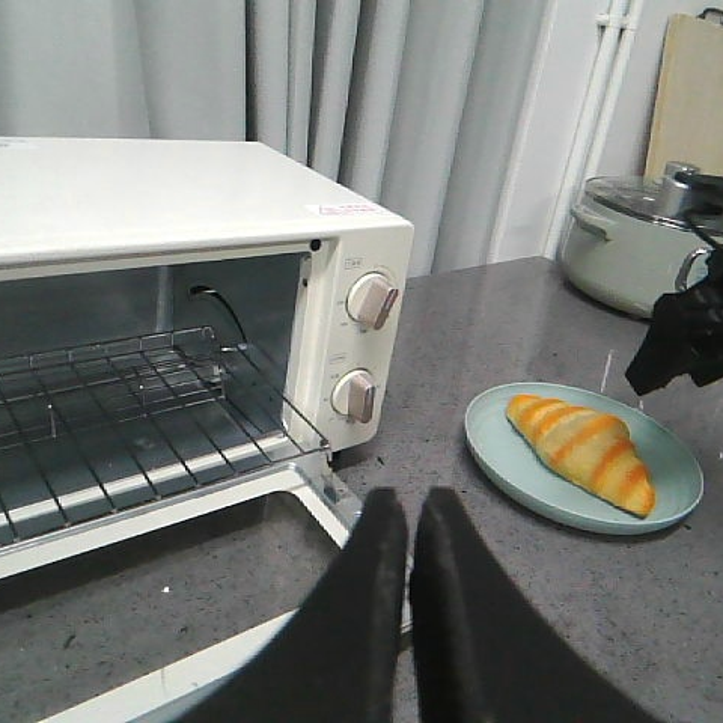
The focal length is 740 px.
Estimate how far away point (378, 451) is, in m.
0.591
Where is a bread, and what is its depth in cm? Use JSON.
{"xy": [583, 443], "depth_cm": 59.4}
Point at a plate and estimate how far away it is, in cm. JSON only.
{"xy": [502, 452], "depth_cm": 61.1}
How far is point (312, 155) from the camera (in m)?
0.813
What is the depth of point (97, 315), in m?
0.574
